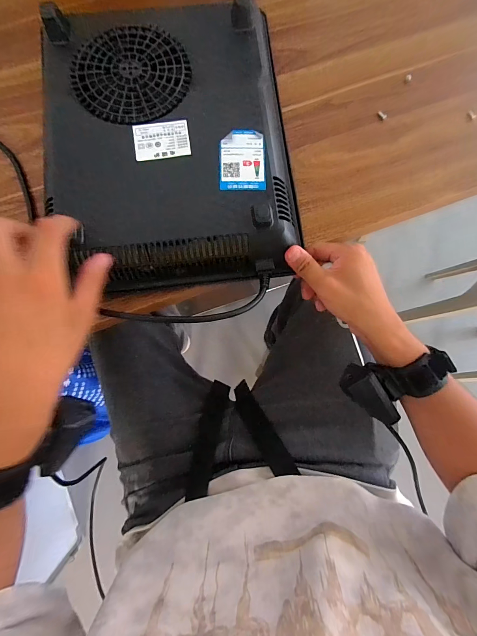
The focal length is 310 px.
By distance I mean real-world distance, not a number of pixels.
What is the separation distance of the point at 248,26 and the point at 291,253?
0.885ft

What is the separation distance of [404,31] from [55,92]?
17.58 inches

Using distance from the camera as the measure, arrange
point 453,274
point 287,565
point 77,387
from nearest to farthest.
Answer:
point 287,565 < point 77,387 < point 453,274

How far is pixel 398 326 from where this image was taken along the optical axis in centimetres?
28.8

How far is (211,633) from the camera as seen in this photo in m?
0.24

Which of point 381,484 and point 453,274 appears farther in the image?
point 453,274

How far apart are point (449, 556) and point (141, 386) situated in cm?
41.6

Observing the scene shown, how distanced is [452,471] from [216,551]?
24.8cm

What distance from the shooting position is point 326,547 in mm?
279

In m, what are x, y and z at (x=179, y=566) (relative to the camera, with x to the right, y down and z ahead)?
(-0.054, 0.228, 0.296)

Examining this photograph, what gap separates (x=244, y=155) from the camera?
301mm

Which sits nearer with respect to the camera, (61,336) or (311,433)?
(61,336)

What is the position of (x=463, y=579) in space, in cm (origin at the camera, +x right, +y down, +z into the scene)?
(19.0, 22.0, 26.8)

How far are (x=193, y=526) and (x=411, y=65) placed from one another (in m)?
0.61

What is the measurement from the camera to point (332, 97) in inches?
14.60

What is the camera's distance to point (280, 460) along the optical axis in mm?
417

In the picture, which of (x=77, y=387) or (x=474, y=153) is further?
(x=77, y=387)

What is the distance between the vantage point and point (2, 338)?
20.4cm

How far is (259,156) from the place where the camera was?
0.985 ft

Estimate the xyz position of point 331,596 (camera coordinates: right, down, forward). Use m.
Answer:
(0.069, 0.204, 0.236)

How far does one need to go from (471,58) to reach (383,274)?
31.38 inches

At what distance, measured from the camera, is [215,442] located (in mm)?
450

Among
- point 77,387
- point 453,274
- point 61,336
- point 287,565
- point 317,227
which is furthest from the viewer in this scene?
point 453,274
